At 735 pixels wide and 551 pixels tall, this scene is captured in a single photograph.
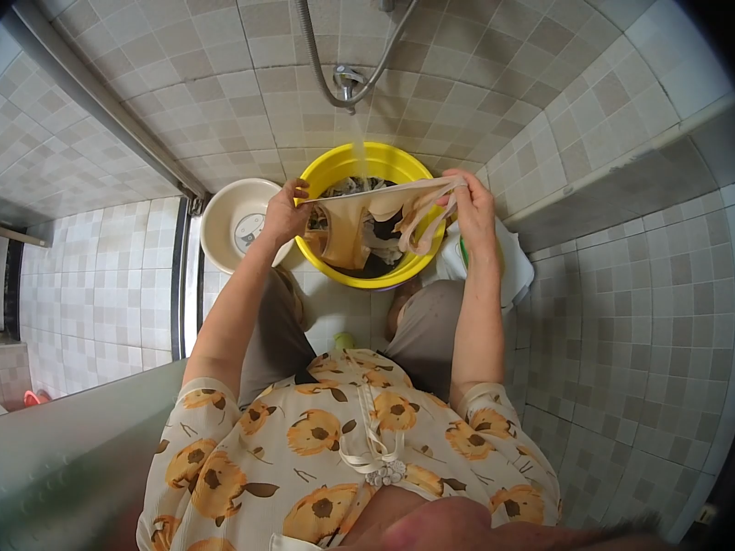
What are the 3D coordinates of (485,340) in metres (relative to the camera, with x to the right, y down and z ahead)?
(0.175, 0.093, 0.383)

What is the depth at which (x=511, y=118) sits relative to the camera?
1.756 ft

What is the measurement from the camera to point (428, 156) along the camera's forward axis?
75.7 centimetres

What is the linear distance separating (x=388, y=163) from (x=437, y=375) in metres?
0.551

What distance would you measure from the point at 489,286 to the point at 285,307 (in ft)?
1.206

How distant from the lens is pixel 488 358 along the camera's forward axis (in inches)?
14.99

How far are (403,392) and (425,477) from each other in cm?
14.4

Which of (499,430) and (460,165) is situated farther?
(460,165)

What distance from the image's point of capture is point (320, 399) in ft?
1.056

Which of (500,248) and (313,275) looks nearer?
(500,248)

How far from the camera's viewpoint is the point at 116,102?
331 millimetres

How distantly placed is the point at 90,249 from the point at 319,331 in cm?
110.5

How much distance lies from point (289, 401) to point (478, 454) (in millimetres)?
232

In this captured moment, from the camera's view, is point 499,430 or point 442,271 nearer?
point 499,430

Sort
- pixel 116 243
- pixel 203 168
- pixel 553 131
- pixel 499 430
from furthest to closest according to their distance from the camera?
1. pixel 116 243
2. pixel 203 168
3. pixel 553 131
4. pixel 499 430

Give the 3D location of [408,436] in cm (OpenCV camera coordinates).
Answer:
(4.7, 17.5, 27.1)

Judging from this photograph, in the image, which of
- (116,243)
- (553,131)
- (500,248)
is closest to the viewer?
(553,131)

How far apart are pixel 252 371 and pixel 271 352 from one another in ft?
0.173

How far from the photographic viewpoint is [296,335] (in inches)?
20.86

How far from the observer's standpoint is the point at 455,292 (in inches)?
20.52

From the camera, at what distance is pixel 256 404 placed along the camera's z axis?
1.020 feet

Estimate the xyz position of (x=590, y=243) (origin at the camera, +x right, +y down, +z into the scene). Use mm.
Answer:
(760, -116, 736)

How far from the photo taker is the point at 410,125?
1.974ft
